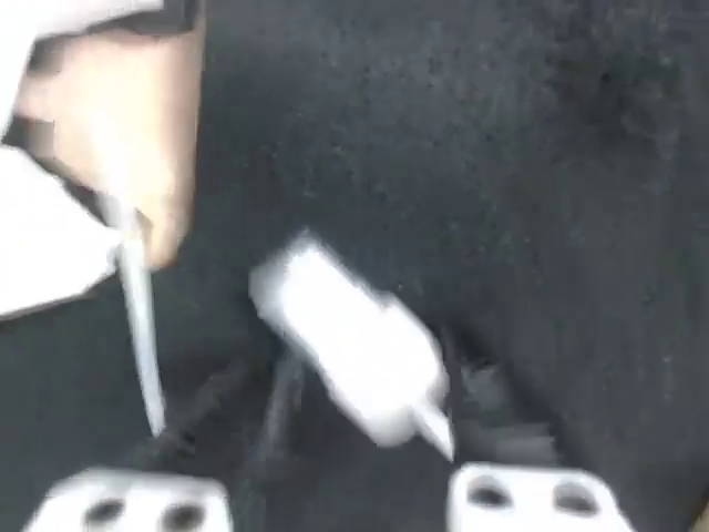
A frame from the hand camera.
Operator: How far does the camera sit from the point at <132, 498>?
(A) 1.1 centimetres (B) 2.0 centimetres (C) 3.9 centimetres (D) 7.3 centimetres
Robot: D
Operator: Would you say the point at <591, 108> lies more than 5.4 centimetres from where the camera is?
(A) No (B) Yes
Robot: B
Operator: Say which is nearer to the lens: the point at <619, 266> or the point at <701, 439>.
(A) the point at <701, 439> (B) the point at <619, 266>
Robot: B
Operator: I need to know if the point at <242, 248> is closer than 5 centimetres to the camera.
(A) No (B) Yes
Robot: A
